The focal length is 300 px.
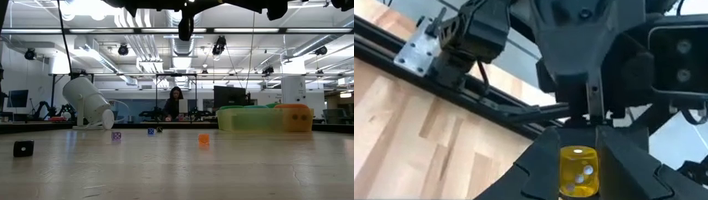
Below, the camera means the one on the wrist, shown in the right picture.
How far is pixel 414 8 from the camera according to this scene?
2.326 metres

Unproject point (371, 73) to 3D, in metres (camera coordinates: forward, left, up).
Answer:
(0.464, 0.238, 0.040)

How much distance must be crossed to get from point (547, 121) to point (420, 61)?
0.256 meters

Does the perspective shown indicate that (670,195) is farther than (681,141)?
No

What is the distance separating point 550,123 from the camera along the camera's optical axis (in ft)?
1.964

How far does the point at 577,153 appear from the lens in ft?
0.330

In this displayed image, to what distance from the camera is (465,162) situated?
45.0 cm

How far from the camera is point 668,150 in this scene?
3068 millimetres

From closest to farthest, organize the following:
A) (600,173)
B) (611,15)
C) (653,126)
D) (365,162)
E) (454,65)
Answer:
1. (600,173)
2. (611,15)
3. (365,162)
4. (454,65)
5. (653,126)

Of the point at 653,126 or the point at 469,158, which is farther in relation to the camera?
the point at 653,126

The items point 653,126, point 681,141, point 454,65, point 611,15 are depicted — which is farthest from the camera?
point 681,141

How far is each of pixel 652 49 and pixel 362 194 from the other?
33.1cm

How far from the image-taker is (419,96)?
0.490m

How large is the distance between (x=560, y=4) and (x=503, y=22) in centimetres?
31.6

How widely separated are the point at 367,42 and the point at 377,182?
0.233 metres

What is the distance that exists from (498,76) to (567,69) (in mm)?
561

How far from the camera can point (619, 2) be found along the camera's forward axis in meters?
0.137

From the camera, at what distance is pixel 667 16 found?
0.583 feet

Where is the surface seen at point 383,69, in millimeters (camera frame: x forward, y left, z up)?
(480, 228, 49)

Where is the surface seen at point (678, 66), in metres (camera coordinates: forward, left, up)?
(0.176, -0.090, 0.020)

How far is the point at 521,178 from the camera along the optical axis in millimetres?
68

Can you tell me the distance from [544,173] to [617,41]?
0.125 metres

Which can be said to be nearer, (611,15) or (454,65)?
(611,15)
